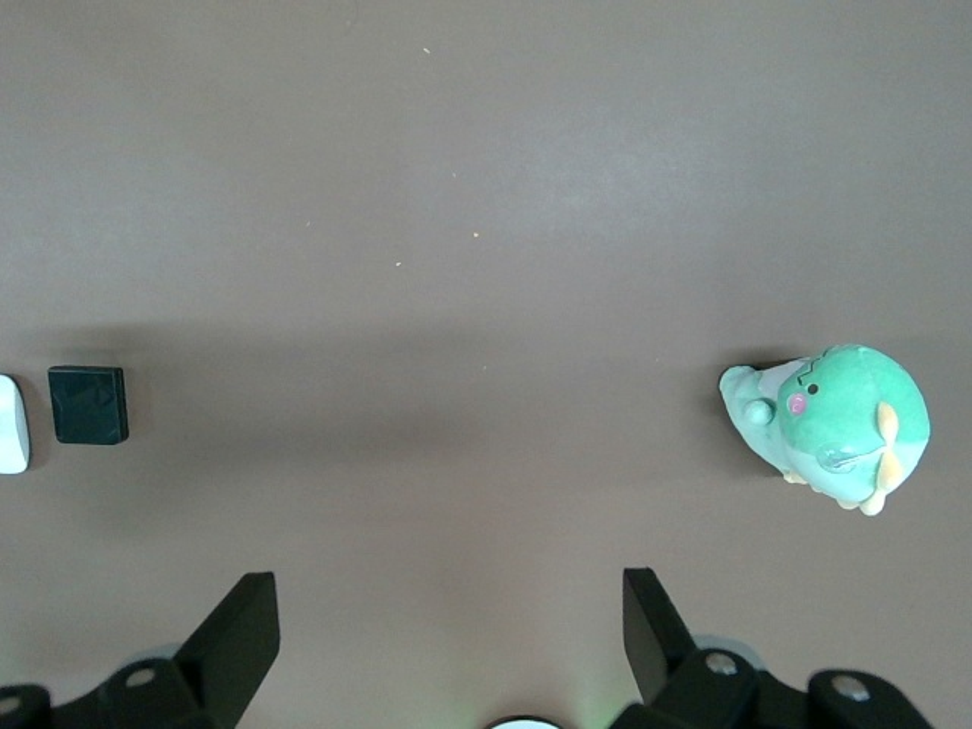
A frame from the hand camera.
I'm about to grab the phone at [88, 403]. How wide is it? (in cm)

~7.7cm

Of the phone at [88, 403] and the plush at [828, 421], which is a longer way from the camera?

the phone

